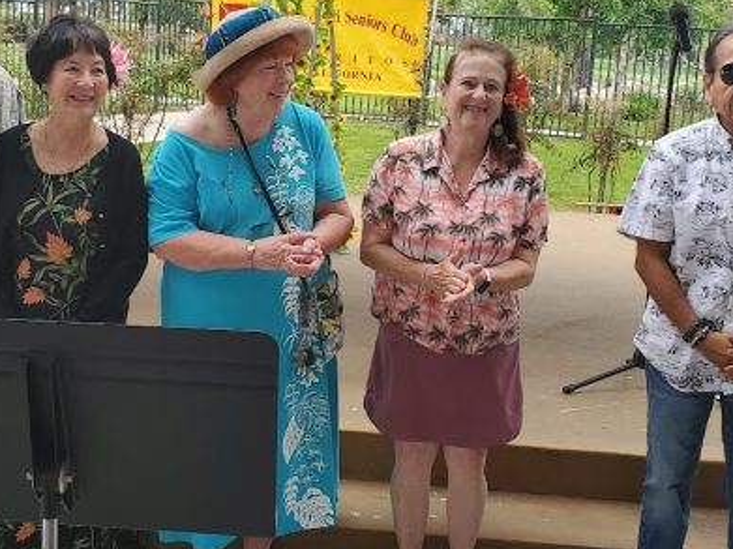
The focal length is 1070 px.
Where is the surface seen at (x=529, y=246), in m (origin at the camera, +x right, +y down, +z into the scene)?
(0.46, -0.08, 3.05)

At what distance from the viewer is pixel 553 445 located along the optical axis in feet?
12.7

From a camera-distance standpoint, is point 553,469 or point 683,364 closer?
point 683,364

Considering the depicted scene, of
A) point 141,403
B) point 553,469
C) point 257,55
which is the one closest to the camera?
point 141,403

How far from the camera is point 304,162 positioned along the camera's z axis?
296 cm

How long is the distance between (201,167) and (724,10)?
38.3m

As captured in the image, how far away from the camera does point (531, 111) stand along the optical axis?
13371 mm

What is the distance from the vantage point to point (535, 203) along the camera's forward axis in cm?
302

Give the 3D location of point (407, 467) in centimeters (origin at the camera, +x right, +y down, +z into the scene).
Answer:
(12, 57, 323)

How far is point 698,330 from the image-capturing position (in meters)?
2.98

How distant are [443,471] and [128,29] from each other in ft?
36.0

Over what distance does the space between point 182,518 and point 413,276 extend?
1205 millimetres

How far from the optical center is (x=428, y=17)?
24.6 feet

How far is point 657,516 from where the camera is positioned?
125 inches

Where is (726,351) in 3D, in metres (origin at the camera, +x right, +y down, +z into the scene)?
(0.96, 0.20, 2.93)

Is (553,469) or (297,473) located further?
(553,469)

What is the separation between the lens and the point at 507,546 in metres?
3.48

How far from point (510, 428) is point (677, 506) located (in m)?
0.53

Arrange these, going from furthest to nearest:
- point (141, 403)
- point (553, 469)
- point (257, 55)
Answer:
point (553, 469) → point (257, 55) → point (141, 403)

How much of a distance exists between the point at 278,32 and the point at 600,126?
9.83 metres

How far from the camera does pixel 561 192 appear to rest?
460 inches

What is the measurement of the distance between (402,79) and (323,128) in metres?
4.54

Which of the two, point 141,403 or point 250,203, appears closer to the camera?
point 141,403
